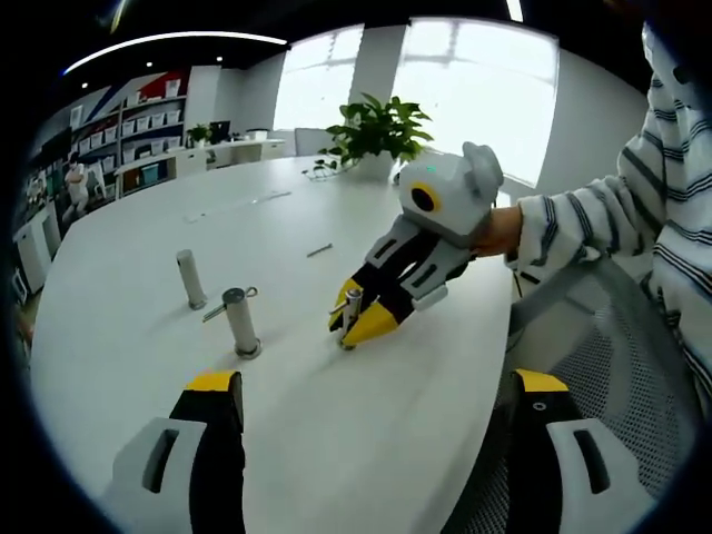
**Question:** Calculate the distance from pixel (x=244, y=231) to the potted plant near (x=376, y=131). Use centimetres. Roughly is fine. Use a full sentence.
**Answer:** Pixel (x=244, y=231) and the potted plant near (x=376, y=131) are 67cm apart.

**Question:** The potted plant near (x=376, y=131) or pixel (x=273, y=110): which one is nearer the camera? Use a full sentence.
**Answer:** The potted plant near (x=376, y=131) and pixel (x=273, y=110) differ in depth, and the closer of them is the potted plant near (x=376, y=131).

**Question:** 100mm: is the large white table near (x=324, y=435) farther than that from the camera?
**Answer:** yes

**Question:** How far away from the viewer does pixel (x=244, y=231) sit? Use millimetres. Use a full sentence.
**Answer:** The estimated depth of pixel (x=244, y=231) from the camera is 371mm.

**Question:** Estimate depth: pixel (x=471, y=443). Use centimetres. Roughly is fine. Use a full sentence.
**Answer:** The range from the camera to pixel (x=471, y=443) is 14cm.

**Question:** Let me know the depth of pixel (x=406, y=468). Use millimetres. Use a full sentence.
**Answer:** From where the picture was taken, pixel (x=406, y=468) is about 125mm away.

